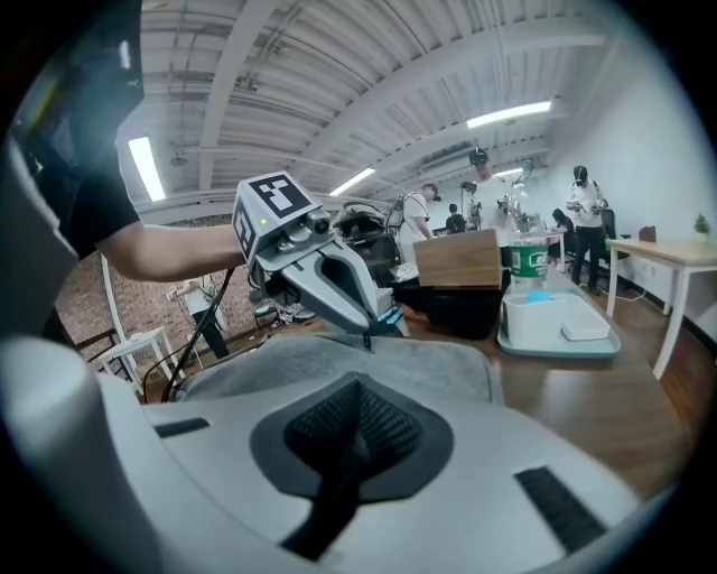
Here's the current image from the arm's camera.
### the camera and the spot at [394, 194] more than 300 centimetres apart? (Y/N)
Y

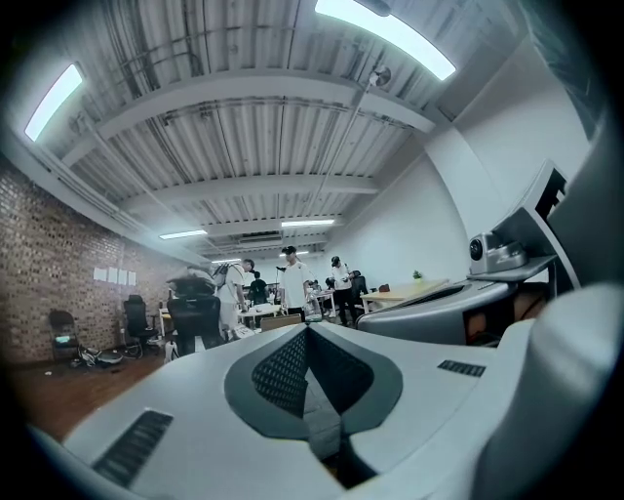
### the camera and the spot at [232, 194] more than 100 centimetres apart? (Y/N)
Y

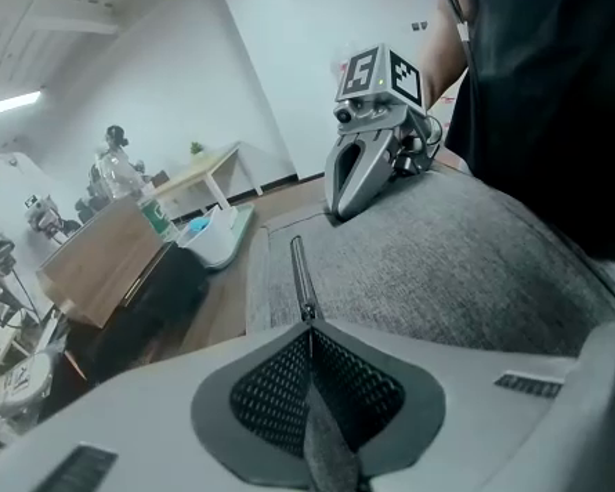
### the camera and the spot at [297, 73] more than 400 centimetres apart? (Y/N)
N

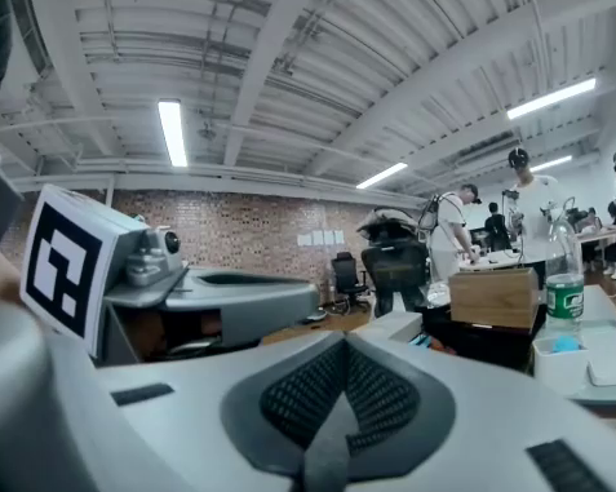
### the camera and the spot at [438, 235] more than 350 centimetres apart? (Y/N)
N

